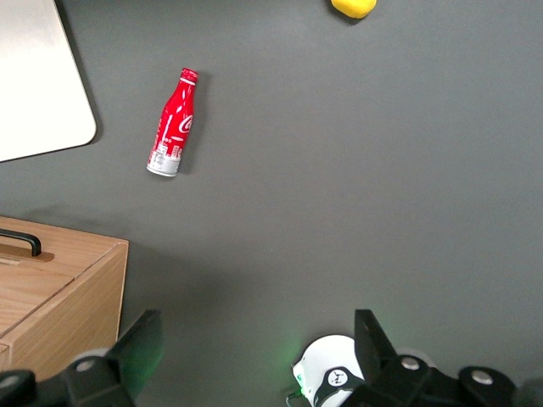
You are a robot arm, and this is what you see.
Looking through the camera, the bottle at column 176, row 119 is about 0.57 m away.
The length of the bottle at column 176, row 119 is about 0.19 m.
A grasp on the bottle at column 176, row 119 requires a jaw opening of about 0.05 m.
